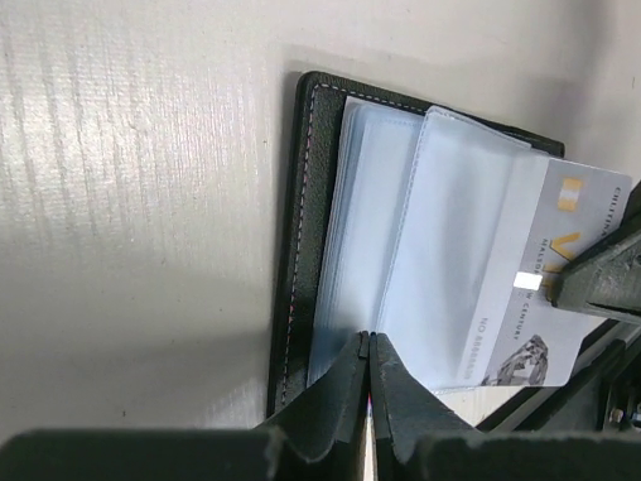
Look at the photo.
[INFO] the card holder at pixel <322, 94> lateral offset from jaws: 1.0 cm left
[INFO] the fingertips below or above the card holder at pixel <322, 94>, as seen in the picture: below
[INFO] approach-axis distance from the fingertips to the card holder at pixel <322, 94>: 3.3 cm
